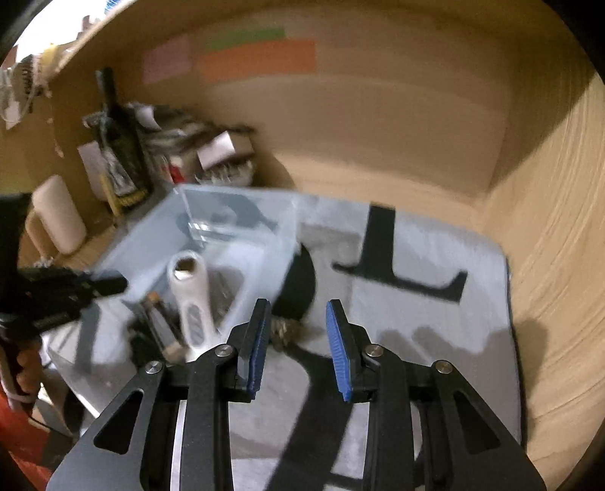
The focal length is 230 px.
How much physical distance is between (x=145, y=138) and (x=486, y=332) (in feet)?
1.88

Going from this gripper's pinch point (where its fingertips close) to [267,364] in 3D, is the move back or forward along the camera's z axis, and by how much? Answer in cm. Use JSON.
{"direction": "forward", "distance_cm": 5.8}

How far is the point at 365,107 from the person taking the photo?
0.980 feet

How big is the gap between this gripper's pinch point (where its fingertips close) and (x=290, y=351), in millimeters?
87

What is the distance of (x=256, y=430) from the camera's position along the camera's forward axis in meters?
0.14

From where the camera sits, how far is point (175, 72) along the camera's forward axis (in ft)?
1.05

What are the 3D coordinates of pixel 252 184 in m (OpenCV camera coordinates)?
(-0.088, -0.133, 0.456)

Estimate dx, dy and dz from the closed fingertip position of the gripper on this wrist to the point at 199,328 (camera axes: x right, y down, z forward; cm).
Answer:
(-8.8, 3.3, 5.9)

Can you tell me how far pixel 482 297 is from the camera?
0.21 m

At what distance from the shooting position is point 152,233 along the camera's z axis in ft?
0.78

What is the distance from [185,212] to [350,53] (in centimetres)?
33.5

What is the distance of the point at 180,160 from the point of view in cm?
33.9

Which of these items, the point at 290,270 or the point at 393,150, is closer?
the point at 290,270

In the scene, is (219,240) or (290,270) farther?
(219,240)

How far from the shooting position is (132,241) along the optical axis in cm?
20.7

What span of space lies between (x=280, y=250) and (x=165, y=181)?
299 millimetres

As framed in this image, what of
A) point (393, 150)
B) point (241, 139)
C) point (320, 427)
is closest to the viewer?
point (320, 427)

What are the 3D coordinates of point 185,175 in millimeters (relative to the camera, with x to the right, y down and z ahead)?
(-195, -131, 365)

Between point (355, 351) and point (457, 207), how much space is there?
39.5 centimetres

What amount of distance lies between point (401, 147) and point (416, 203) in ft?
0.35

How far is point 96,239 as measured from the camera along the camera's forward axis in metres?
0.34

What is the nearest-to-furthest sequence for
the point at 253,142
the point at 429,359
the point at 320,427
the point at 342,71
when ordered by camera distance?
the point at 320,427
the point at 429,359
the point at 342,71
the point at 253,142

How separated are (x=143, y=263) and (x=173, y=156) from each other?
8.17 inches

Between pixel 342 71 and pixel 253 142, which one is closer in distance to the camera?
pixel 342 71

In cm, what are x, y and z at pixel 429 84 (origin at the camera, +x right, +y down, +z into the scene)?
(19.6, -24.5, 23.5)

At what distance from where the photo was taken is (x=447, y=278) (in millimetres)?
246

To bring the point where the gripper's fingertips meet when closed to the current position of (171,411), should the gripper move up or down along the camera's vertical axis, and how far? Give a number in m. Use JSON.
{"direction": "down", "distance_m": 0.020}
